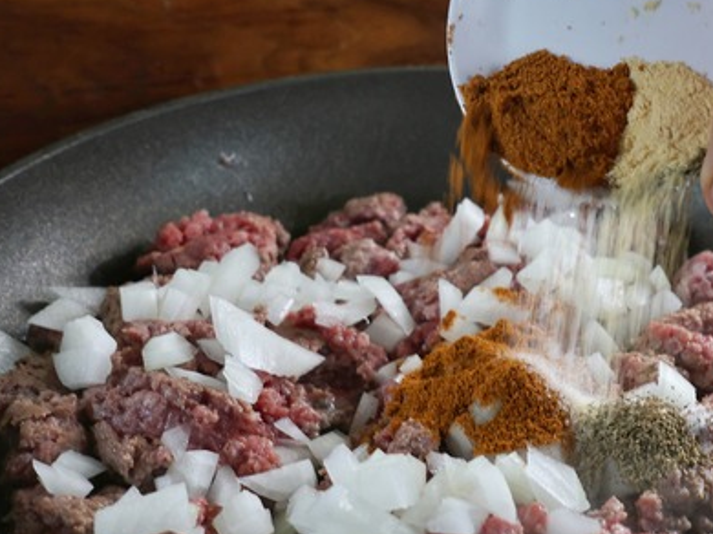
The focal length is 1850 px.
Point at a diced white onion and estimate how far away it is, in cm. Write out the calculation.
Pixel: (258, 342)
Edges: (212, 315), (309, 370)
Apparent size = sqrt((309 - 212)**2 + (370 - 315)**2) = 112 px
Physical size ~ 2.7 cm
Distance from the camera = focal length * physical size / apparent size = 1850 * 2.7 / 112 = 44.6 cm
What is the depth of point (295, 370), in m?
0.45
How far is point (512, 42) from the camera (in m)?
0.43
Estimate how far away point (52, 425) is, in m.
0.43
